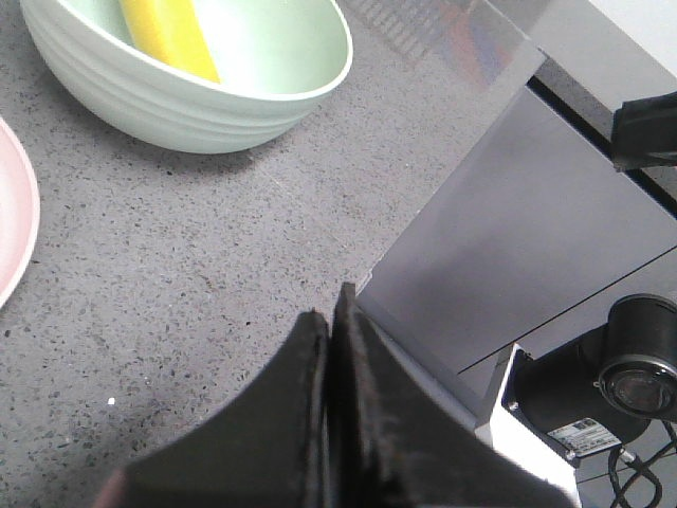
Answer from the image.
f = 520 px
Judging from the image, how far is the point at <536, 123> from the point at <335, 217> (m)? Use a full sentence.
The Euclidean distance from the point at <536, 123> to the point at <335, 217> measures 0.611 m.
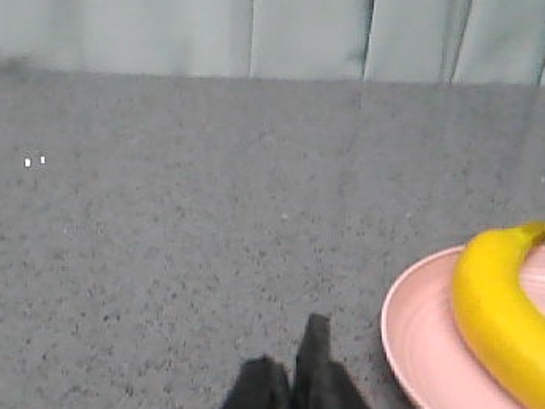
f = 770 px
Judging from the image, how far is the point at <542, 251> from the point at <352, 95> (m)? Use a full sentence.
The Euclidean distance from the point at <542, 251> to the point at <352, 95> measures 0.317 m.
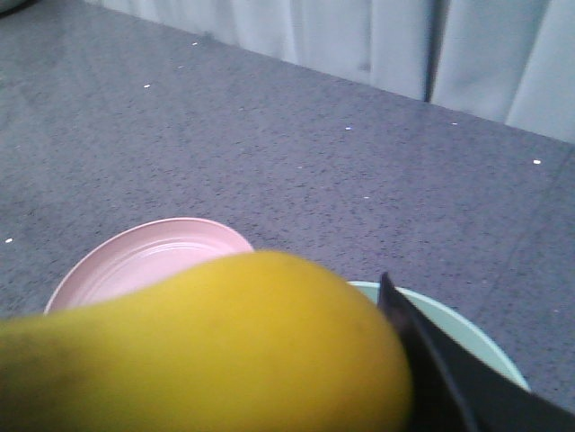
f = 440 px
Judging from the image, how far is the point at <424, 30> from the point at <316, 111> (m)? Use a full sentence.
The Euclidean distance from the point at <424, 30> to the point at <316, 111> measures 0.168 m.
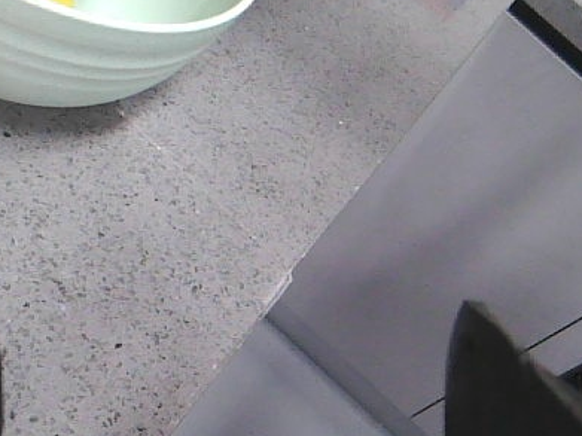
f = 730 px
Judging from the image, how far is the point at <475, 392> from the point at <20, 259> (m)? Use a full sentence.
The Euclidean distance from the point at <475, 392> to the point at <20, 259> measures 0.227 m.
